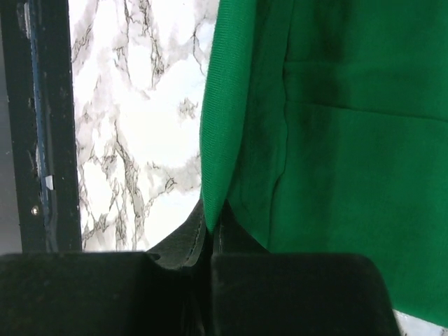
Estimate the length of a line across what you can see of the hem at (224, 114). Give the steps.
Physical span ~ 1.7 cm
Edges: (202, 111), (244, 117)
Span in the image = sqrt((244 - 202)**2 + (117 - 111)**2) = 42 px
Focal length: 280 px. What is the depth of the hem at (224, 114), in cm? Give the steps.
Distance from the camera = focal length * physical span / span in the image = 280 * 1.7 / 42 = 11.3 cm
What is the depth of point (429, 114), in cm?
12.6
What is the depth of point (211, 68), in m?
0.101
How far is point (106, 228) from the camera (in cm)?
26.6
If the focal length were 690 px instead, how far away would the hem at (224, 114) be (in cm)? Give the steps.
Distance from the camera = focal length * physical span / span in the image = 690 * 1.7 / 42 = 27.9 cm
